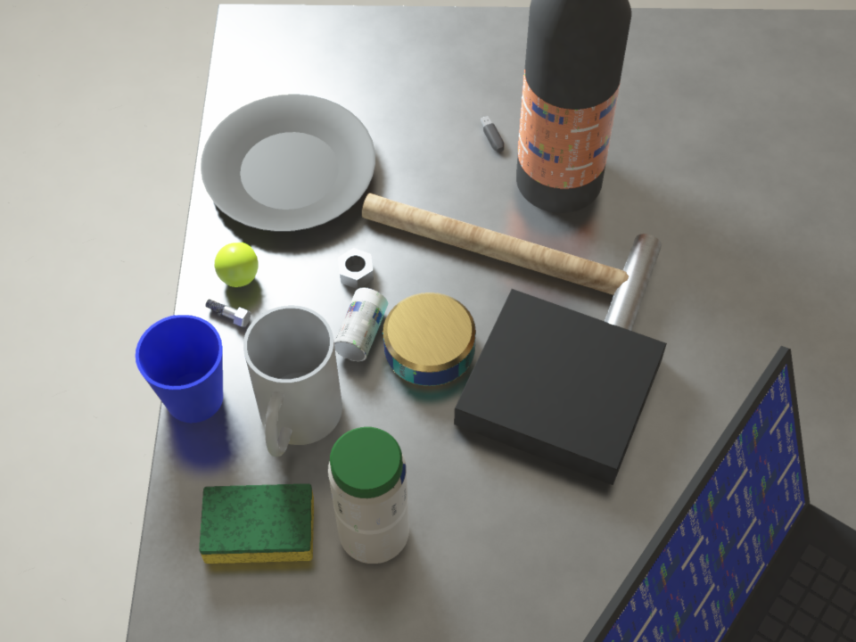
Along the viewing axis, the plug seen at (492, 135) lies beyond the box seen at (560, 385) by 179 millimeters.
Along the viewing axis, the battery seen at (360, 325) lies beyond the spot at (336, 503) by 168 millimeters.
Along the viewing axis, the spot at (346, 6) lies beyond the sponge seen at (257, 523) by 356 millimeters.
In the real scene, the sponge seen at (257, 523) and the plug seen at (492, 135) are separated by 483 millimeters, point to point.
